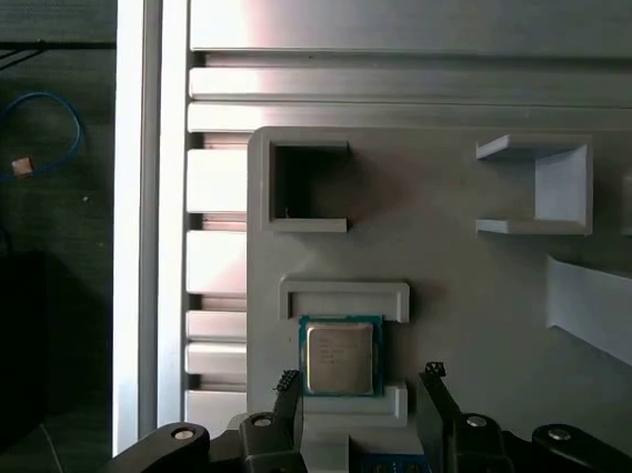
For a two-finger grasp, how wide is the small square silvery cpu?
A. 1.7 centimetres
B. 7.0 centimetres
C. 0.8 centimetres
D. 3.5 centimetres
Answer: D.
